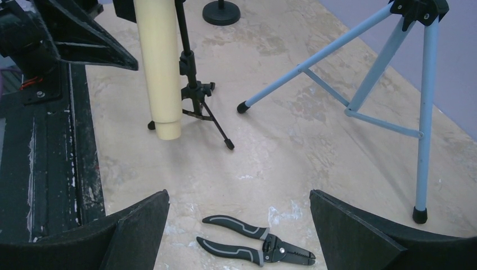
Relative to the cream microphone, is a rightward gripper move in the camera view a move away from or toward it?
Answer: away from
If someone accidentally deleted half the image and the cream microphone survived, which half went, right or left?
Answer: right
